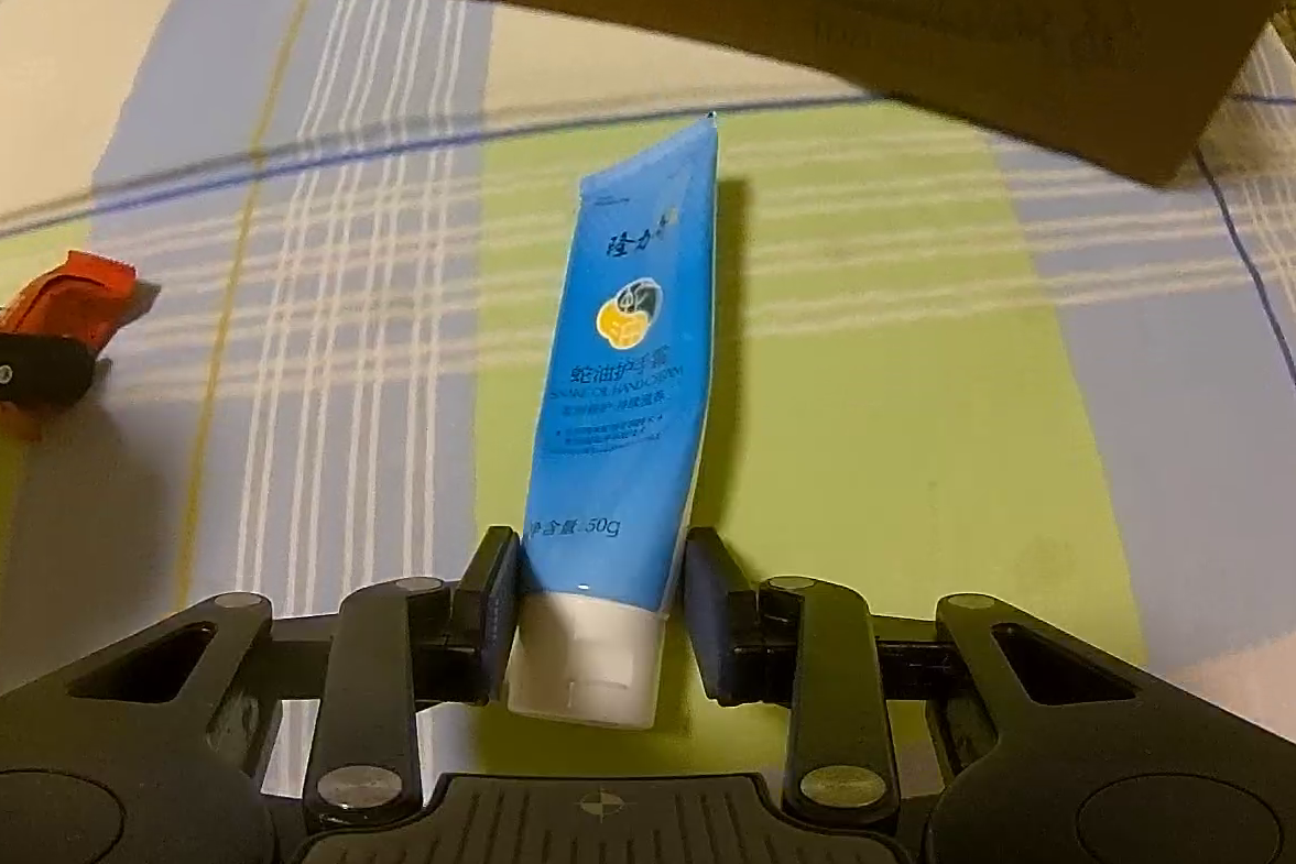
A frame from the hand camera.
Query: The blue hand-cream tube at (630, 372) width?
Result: 3.1 cm.
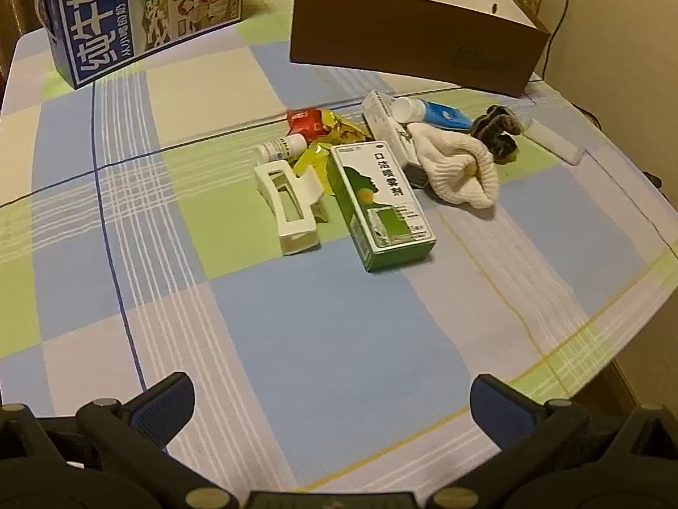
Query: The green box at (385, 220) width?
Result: 6.3 cm.
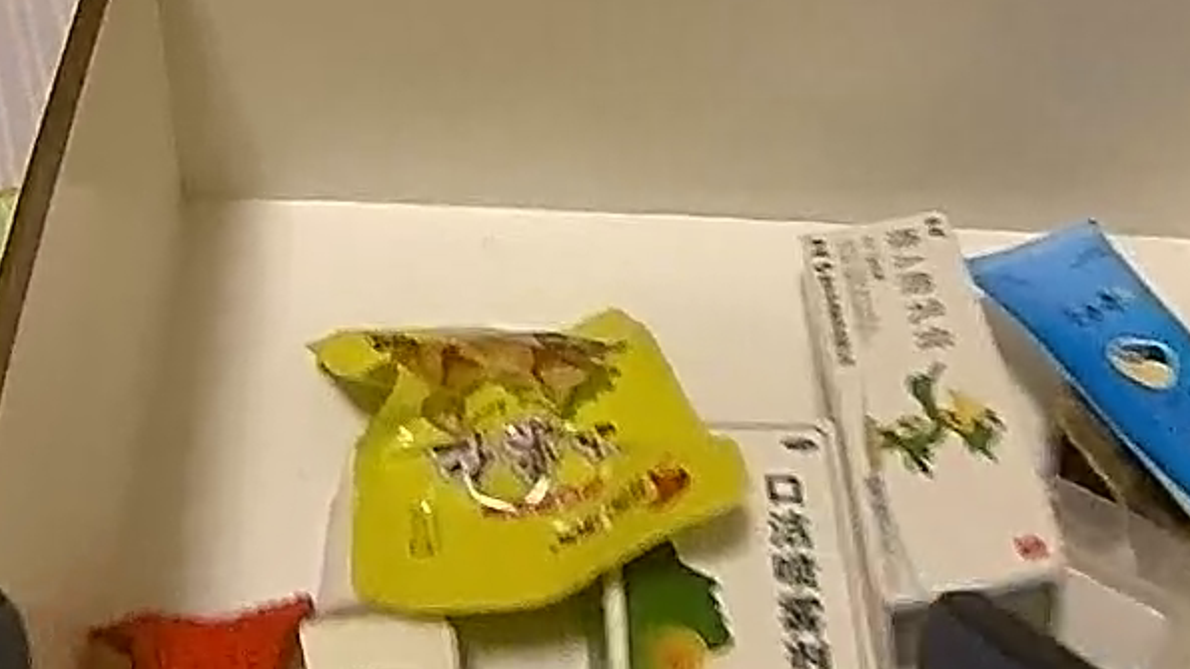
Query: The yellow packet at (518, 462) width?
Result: 8.1 cm.
